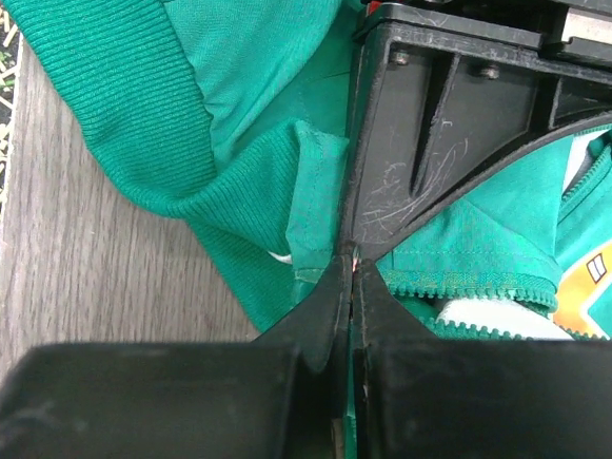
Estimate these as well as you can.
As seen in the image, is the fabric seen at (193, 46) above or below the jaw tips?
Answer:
above
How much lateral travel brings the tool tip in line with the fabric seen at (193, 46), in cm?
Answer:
4.9 cm to the left
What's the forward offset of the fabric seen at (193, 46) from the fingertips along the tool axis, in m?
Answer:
0.048 m
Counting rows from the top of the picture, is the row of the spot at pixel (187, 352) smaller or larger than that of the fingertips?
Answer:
larger
